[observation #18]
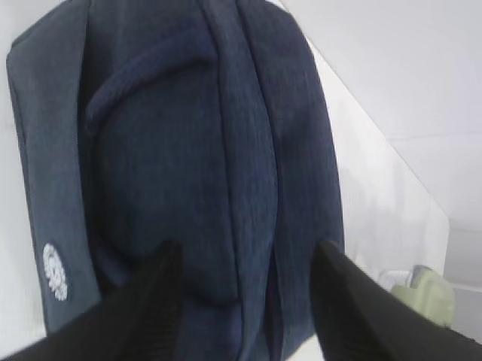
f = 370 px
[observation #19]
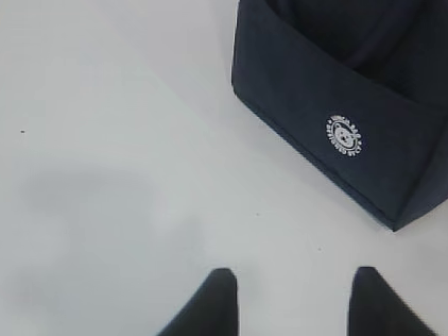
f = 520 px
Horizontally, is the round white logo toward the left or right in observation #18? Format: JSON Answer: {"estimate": "left"}
